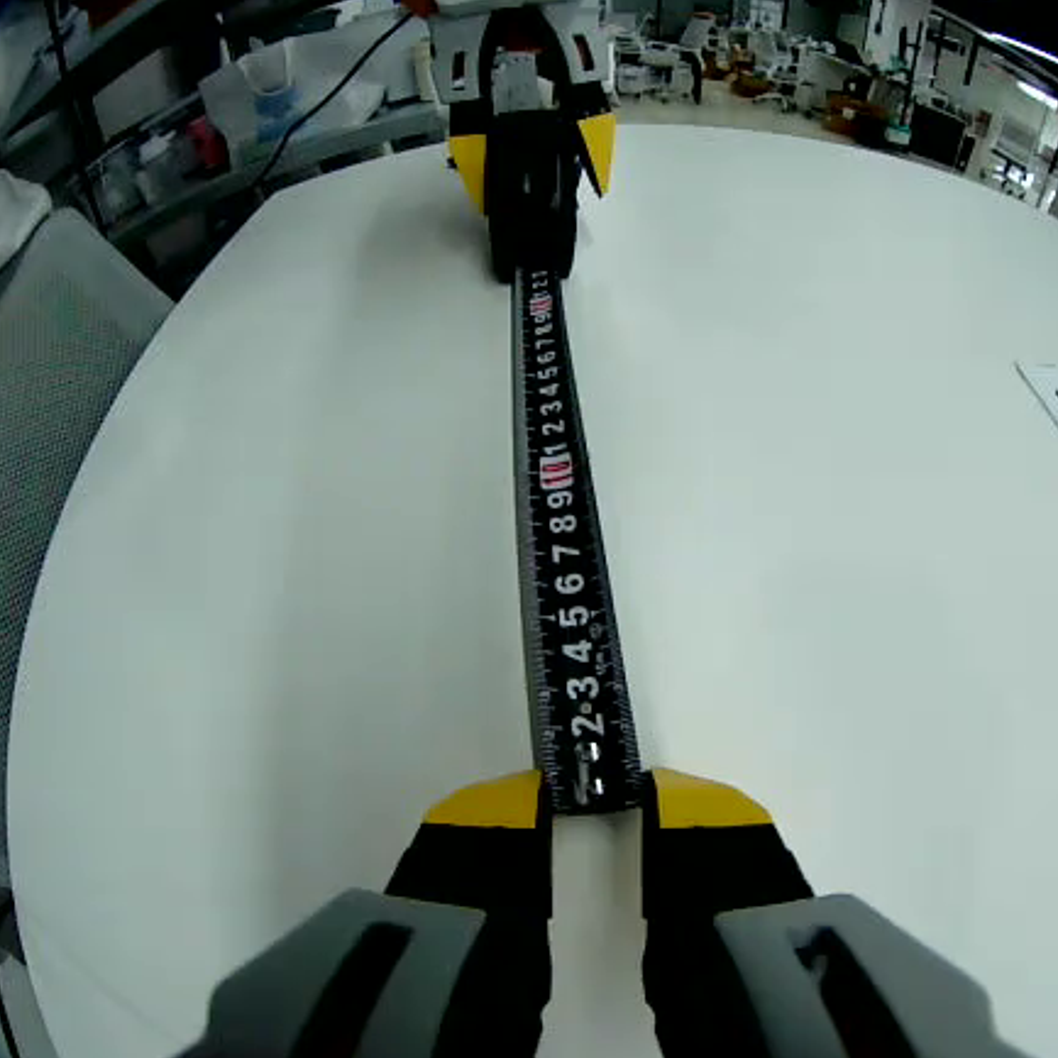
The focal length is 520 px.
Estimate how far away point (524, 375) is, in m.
0.19
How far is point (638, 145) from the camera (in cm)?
39.3
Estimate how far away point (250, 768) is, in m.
0.12
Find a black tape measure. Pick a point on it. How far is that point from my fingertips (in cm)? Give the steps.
Where the fingertips would meet: pixel (621, 770), depth: about 12.5 cm
Black tape measure: pixel (582, 724), depth: about 12.3 cm
Forward = object depth - fingertip depth = 12.3 - 12.5 = -0.2 cm
Right of the fingertips: about -1.0 cm
Down from the fingertips: about -1.4 cm
Straight-line distance = sqrt(forward^2 + right^2 + down^2) = sqrt((-0.2)^2 + (-1.0)^2 + (-1.4)^2) = 1.7 cm
